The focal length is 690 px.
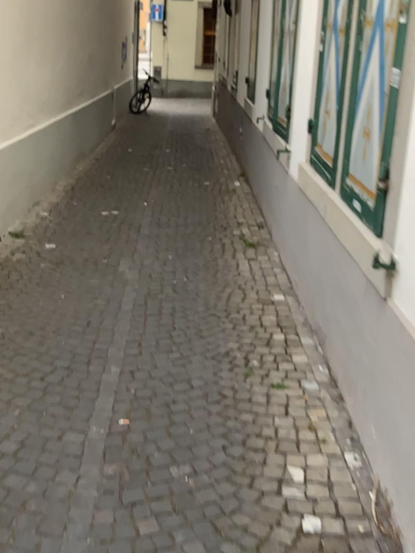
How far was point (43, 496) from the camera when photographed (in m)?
2.37

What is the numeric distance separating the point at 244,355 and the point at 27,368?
104cm

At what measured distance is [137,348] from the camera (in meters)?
3.55

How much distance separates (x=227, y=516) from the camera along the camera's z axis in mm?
2318

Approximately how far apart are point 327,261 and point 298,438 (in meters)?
0.98

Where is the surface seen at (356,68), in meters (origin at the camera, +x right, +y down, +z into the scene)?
(0.65, -0.90, 2.96)

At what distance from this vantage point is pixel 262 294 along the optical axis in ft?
14.3

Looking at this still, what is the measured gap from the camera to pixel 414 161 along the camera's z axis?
2.18m

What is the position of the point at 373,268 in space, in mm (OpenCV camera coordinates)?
(599, -32, 2539)

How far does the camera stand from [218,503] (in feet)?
7.80

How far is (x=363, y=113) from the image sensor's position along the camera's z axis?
2826 mm

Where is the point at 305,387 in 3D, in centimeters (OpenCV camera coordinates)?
(43, 49, 313)

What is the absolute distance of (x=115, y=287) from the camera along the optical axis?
4396 millimetres

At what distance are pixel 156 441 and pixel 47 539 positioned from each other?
0.63 m

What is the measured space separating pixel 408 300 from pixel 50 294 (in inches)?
98.8

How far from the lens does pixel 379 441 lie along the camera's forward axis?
2.45 m
